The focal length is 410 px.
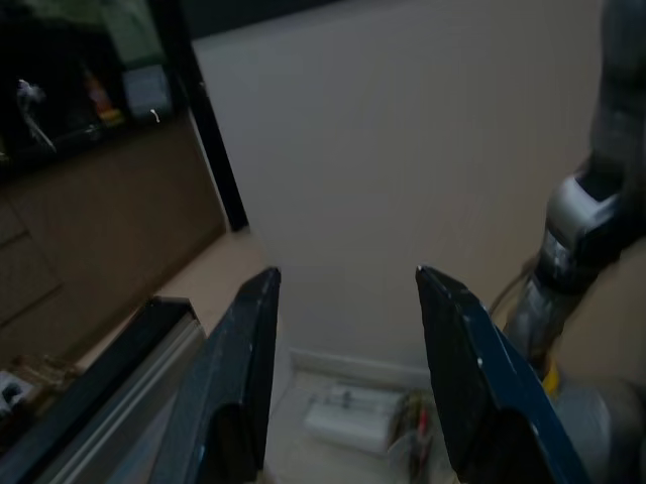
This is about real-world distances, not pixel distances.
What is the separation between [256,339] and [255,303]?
1.1cm

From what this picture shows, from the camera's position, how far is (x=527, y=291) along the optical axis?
45.4 cm

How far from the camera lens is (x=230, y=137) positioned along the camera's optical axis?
945 mm

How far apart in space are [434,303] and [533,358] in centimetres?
47.0

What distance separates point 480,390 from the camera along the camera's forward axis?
0.071m

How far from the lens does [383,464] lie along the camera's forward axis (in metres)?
0.967

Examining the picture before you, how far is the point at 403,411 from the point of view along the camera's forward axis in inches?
39.93

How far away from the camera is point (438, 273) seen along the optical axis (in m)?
0.103

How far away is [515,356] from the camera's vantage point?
0.074 metres

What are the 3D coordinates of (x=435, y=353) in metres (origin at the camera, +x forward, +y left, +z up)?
(0.094, -0.025, -0.027)

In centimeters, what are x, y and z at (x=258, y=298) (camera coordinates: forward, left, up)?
(8.9, 1.5, -1.3)

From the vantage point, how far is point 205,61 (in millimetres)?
899

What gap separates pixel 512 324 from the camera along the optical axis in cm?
48.8

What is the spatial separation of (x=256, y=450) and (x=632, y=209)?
1.251 ft

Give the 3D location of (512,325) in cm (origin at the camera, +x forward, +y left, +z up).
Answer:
(48.8, -22.1, -10.4)

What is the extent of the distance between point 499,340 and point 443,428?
0.024 m

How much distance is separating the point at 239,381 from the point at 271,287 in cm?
3.0
